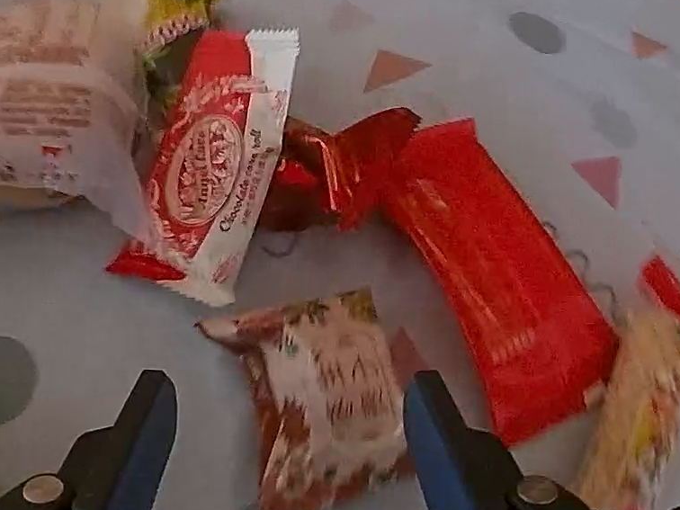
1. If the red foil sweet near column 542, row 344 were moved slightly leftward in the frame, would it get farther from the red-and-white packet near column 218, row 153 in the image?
no
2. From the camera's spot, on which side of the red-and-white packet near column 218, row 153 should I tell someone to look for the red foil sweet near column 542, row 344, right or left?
right
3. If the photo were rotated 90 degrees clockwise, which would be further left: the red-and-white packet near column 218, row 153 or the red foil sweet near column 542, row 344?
the red foil sweet
